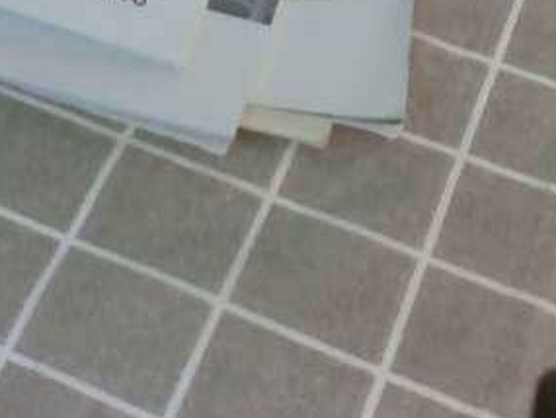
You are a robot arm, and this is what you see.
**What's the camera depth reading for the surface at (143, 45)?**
Its depth is about 36.1 centimeters.

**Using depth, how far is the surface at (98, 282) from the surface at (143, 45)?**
7.7 centimeters or so.

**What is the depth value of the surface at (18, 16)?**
It's roughly 35.8 centimeters from the lens.

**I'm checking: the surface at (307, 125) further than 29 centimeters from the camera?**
Yes.

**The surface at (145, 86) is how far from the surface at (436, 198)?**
Looks like 9.4 centimeters.

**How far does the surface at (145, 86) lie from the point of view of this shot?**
Maybe 35.8 centimeters.

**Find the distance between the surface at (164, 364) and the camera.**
The camera is 32.6 centimeters from the surface at (164, 364).

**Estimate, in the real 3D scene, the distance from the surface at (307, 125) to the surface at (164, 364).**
Roughly 8.7 centimeters in a straight line.

